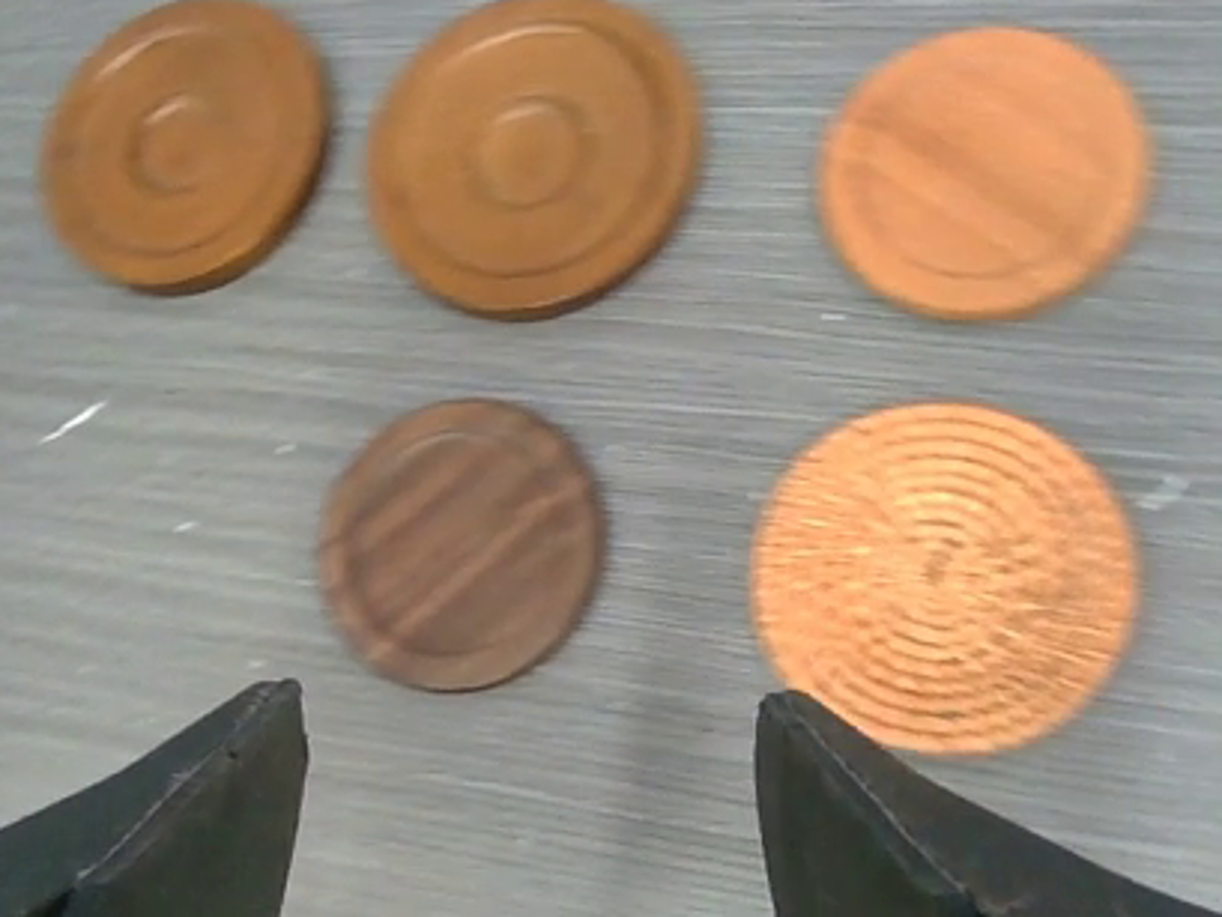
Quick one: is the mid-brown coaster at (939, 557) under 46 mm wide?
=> no
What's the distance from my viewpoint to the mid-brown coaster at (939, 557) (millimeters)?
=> Approximately 317 mm.
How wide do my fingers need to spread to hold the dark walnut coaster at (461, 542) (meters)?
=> That'd be about 0.089 m.
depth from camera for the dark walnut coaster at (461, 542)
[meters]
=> 0.353 m.
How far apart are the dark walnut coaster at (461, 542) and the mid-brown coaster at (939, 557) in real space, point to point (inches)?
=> Straight line: 5.4 in.
